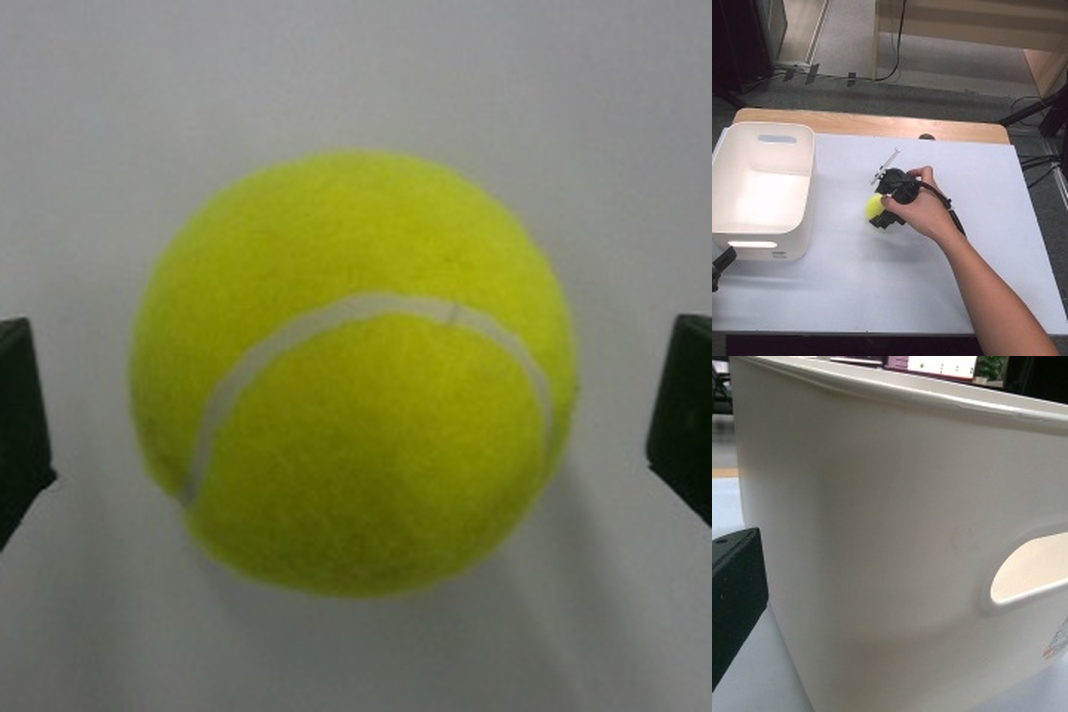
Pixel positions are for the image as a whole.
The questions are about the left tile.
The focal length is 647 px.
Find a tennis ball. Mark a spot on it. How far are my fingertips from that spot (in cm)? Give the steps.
Where the fingertips would meet: at (352, 392), depth ≈ 11.2 cm
Tennis ball: at (354, 369), depth ≈ 7.1 cm
Ahead = object depth − fingertip depth = 7.1 − 11.2 = -4.1 cm
Right of the fingertips ≈ -0.3 cm
Down from the fingertips ≈ -0.5 cm
Straight-line distance = √(ahead² + right² + down²) = √((-4.1)² + (-0.3)² + (-0.5)²) = 4.1 cm
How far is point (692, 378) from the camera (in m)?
0.087
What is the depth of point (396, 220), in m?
0.076
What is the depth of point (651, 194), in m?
0.138
